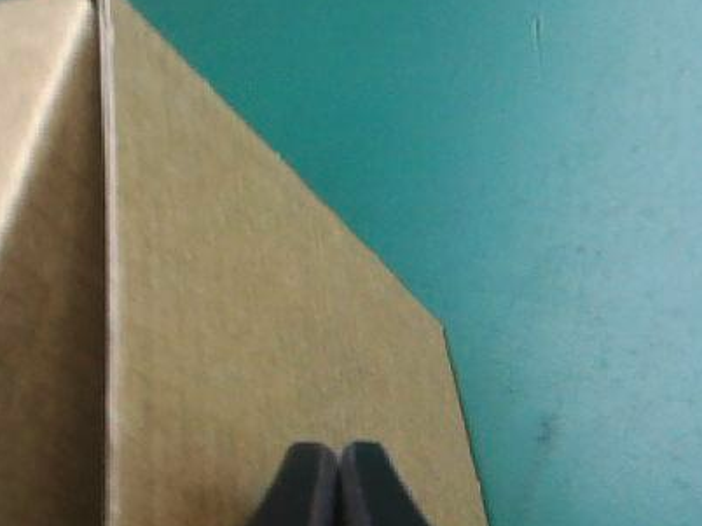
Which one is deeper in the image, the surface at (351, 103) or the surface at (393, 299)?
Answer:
The surface at (351, 103).
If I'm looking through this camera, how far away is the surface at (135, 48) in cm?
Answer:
~13 cm.
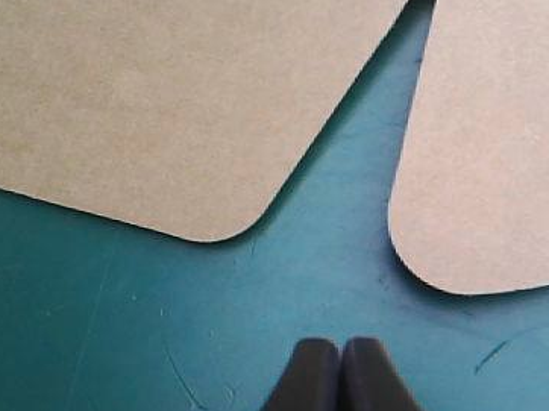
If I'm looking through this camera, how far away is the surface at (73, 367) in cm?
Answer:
~21 cm.
